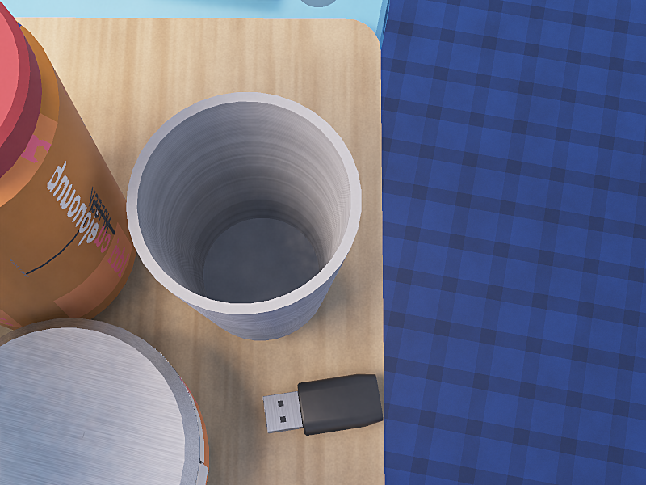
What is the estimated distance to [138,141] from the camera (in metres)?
0.397

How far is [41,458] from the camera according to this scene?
1.077ft

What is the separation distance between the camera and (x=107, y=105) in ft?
1.315

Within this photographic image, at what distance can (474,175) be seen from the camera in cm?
109.0

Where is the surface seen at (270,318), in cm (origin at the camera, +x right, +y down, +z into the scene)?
(-1.5, 2.2, 31.1)

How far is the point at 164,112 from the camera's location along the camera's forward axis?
400 mm

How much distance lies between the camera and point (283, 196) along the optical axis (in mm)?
364

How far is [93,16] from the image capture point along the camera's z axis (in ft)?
1.362

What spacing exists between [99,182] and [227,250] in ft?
0.236

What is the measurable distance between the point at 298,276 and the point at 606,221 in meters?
0.756

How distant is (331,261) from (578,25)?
911mm

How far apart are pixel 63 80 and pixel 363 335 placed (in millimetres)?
147

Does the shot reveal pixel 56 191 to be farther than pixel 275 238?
No

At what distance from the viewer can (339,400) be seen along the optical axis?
358 mm

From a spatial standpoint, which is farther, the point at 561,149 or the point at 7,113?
the point at 561,149

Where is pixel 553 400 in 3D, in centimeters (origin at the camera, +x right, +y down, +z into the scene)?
(21.7, 14.9, 102.3)
